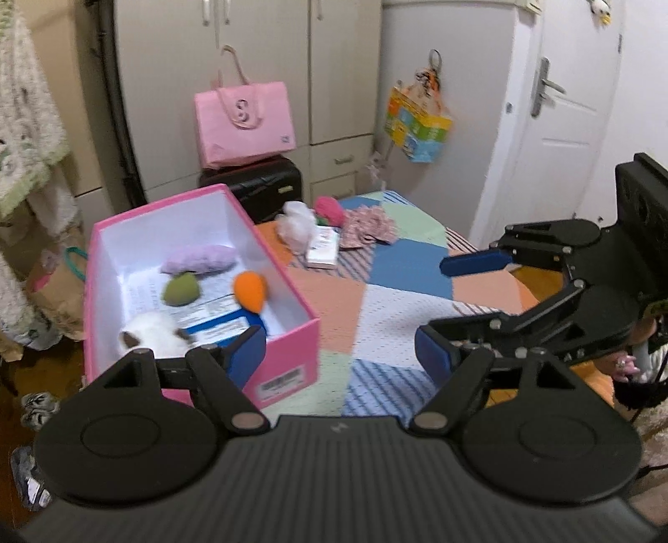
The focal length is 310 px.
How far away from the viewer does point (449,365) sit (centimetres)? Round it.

10 centimeters

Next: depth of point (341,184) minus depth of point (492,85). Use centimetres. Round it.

69 centimeters

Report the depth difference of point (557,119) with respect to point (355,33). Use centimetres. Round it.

-14 centimeters

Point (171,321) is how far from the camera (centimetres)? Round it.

28 centimeters

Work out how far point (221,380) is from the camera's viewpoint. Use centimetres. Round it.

8 centimeters

